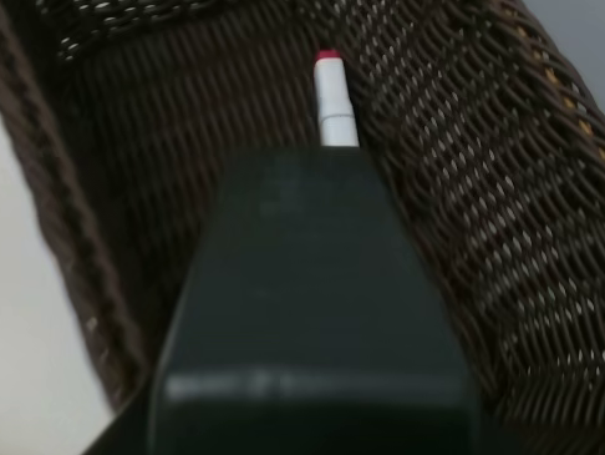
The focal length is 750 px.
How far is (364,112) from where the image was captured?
1.213 feet

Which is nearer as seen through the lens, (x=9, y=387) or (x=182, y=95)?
(x=9, y=387)

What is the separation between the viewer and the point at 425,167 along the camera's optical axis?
34.7 centimetres

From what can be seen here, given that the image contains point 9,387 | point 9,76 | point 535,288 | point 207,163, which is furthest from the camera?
point 207,163

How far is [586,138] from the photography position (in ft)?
0.894

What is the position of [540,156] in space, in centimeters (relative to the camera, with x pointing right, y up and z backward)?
(9.1, 2.7, -29.1)

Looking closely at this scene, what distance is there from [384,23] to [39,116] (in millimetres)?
167

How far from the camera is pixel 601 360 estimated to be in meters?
0.289

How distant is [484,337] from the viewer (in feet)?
1.108

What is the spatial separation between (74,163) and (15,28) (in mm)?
59

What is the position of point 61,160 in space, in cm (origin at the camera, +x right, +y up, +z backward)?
(-8.0, 2.2, -24.7)

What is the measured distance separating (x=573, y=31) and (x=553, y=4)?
17 millimetres

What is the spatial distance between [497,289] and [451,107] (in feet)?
0.267

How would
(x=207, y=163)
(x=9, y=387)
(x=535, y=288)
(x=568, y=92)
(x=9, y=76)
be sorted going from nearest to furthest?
(x=9, y=387) < (x=9, y=76) < (x=568, y=92) < (x=535, y=288) < (x=207, y=163)

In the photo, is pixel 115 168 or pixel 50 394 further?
pixel 115 168

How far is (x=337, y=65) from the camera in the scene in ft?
1.189

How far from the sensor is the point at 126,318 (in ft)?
0.716

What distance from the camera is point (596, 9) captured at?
1.136ft

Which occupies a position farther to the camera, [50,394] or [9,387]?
[50,394]

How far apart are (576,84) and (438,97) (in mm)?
63

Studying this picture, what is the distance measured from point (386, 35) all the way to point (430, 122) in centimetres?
4.5

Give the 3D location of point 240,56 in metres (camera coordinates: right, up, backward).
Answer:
(-0.031, 0.084, -0.371)

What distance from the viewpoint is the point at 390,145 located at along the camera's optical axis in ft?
1.189
